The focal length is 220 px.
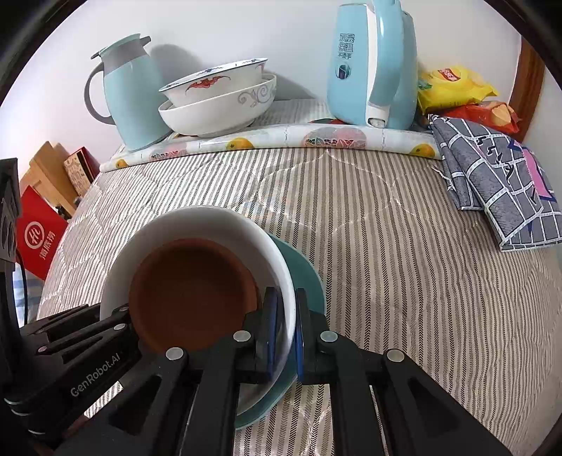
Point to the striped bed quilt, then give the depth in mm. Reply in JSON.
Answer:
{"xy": [386, 246], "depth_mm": 181}

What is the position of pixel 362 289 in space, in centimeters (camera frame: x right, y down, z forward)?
(6.2, 4.0, 16.4)

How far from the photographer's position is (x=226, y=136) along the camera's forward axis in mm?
265

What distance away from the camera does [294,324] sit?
0.088m

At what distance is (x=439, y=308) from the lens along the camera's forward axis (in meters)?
0.143

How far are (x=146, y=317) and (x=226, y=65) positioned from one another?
435 millimetres

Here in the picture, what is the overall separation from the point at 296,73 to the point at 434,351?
46.8 centimetres

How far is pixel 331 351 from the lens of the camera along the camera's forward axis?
7.1cm

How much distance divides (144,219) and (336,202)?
23.2 cm

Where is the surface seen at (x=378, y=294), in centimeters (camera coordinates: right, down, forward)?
(7.5, 4.5, 15.9)

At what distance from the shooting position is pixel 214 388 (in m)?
0.051

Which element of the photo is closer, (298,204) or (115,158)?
(298,204)

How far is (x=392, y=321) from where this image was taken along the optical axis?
0.146 meters

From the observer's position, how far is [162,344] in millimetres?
92

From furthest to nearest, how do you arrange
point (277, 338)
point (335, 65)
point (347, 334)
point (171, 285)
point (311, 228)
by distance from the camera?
point (335, 65) → point (311, 228) → point (347, 334) → point (171, 285) → point (277, 338)

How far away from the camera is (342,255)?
0.182 m

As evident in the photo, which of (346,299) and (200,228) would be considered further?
(346,299)

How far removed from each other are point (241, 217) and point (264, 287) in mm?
41

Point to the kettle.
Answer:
(372,63)
